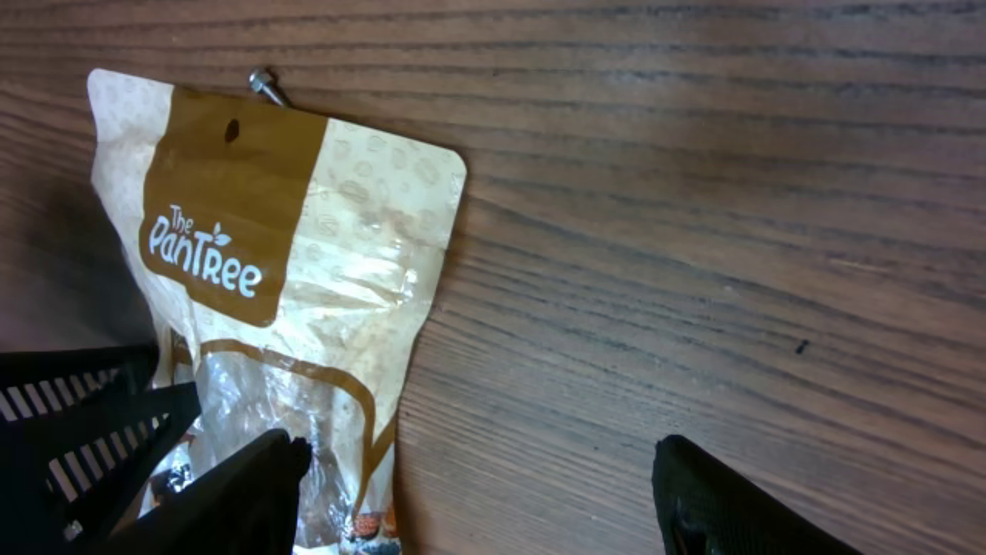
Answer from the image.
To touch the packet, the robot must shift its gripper 7 centimeters to the left, 3 centimeters up and 8 centimeters forward.
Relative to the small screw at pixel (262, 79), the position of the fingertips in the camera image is lower.
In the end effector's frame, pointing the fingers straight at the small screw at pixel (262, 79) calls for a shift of 7 centimeters to the left and 6 centimeters up.
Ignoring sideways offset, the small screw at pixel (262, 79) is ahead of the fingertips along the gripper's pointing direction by 10 centimeters.
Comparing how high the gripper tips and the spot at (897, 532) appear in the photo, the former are higher.
